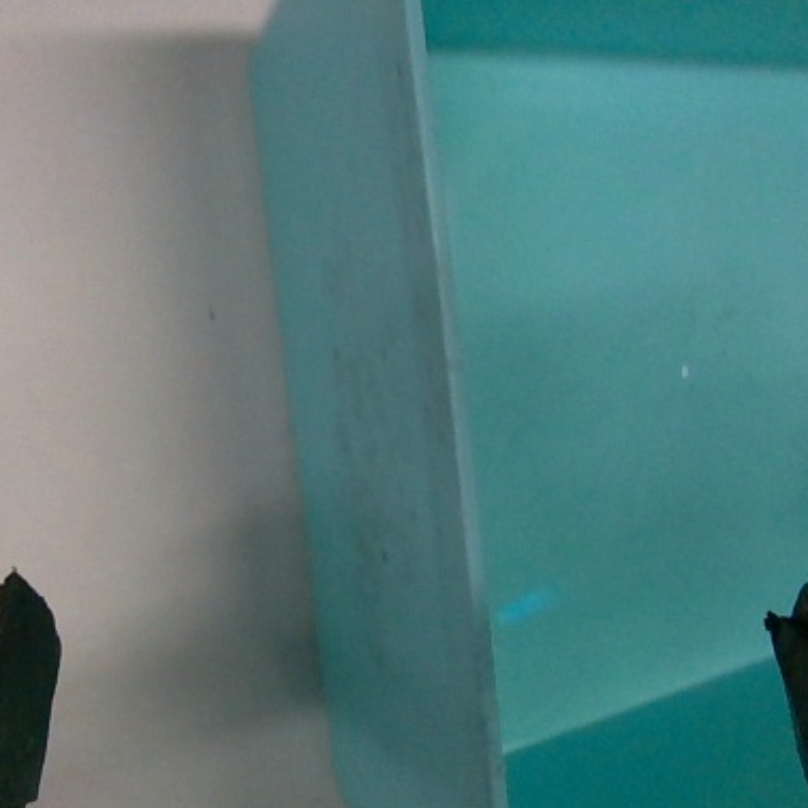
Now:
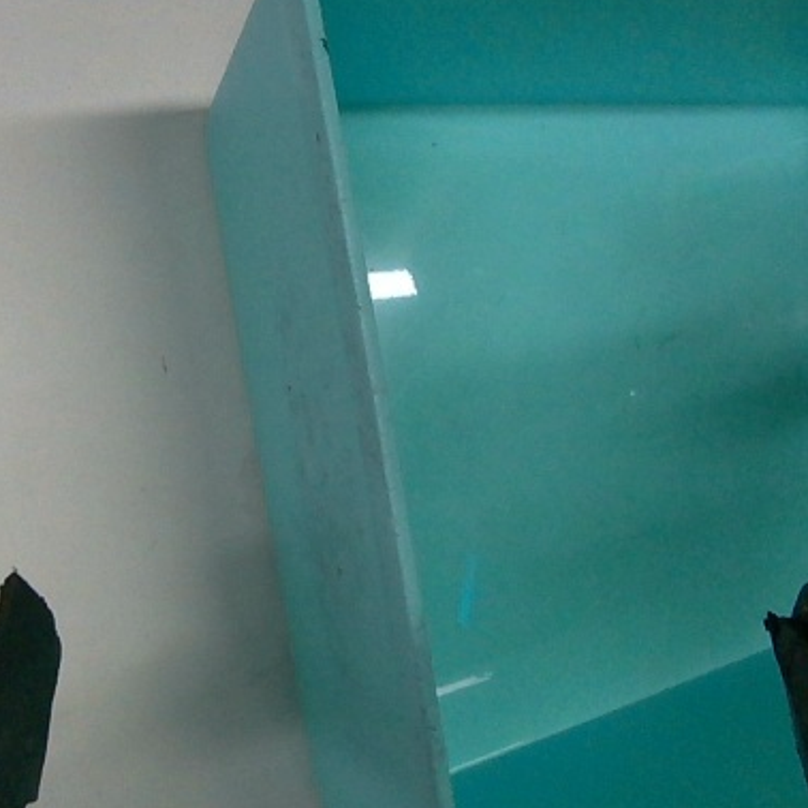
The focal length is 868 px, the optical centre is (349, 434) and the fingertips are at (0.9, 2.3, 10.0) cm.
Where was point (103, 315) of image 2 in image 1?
[131, 256]
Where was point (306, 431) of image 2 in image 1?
[353, 401]
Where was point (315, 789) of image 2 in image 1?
[335, 773]
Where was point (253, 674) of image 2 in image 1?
[273, 655]
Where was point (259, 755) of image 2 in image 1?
[277, 737]
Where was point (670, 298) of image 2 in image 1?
[733, 272]
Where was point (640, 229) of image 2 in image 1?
[707, 196]
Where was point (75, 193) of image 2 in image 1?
[104, 121]
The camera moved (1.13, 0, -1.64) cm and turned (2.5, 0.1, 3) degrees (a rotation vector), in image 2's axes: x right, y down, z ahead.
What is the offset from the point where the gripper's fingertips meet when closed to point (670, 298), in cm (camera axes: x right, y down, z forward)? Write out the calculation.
In image 1: (733, 272)
Lens distortion: small
Without the rotation = (733, 272) rotated by (-2.5, -0.1, -3) degrees = (720, 291)
Shift in x = 720 - 670 = 50 px
Pixels from centre = 720 - 349 = 371 px
Depth = (focal length × move right - pixels from centre × move ahead) / shift = (868 × 1.13 - 371 × (-1.64)) / 50 = (980.84 - (-608.44)) / 50 = 1589.28 / 50 = 31.8 cm
Right of the camera = (x - centre x) × depth / focal length = (670 - 349) × 31.8 / 868 = 11.8 cm
Down from the camera = (y - centre y) × depth / focal length = (298 - 434) × 31.8 / 868 = -5.0 cm
Offset = (right, down, depth) - fingertips = (11.8, -5.0, 31.8) - (0.9, 2.3, 10.0) = (10.9, -7.3, 21.8) cm
Between the fingers? no
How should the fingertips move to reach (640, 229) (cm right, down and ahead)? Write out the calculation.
In image 1: (707, 196)
Lens distortion: small
Without the rotation = (707, 196) rotated by (-2.5, -0.1, -3) degrees = (689, 218)
Shift in x = 689 - 640 = 49 px
Pixels from centre = 689 - 349 = 340 px
Depth = (focal length × move right - pixels from centre × move ahead) / shift = (868 × 1.13 - 340 × (-1.64)) / 49 = (980.84 - (-557.6)) / 49 = 1538.44 / 49 = 31.4 cm
Right of the camera = (x - centre x) × depth / focal length = (640 - 349) × 31.4 / 868 = 10.5 cm
Down from the camera = (y - centre y) × depth / focal length = (229 - 434) × 31.4 / 868 = -7.4 cm
Offset = (right, down, depth) - fingertips = (10.5, -7.4, 31.4) - (0.9, 2.3, 10.0) = (9.6, -9.7, 21.4) cm
Between the fingers? no
